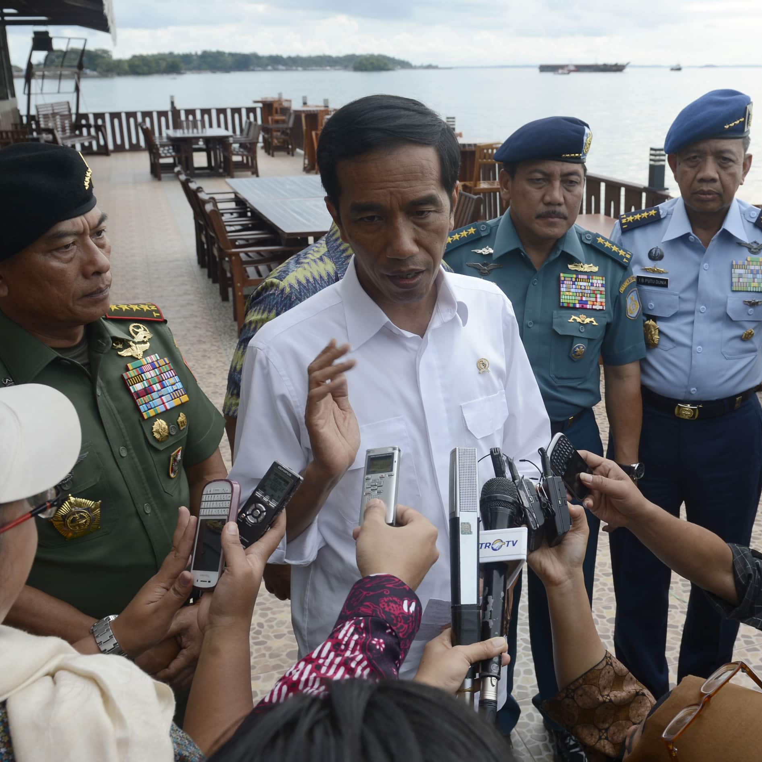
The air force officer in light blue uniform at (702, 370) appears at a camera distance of 2.21 metres.
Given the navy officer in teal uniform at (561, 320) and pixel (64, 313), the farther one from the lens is the navy officer in teal uniform at (561, 320).
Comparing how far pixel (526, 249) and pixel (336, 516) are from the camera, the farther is pixel (526, 249).
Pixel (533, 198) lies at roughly 2.13 metres from the camera.
